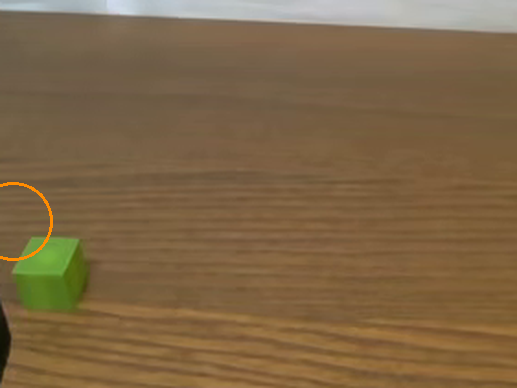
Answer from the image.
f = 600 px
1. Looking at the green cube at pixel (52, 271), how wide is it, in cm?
3.6
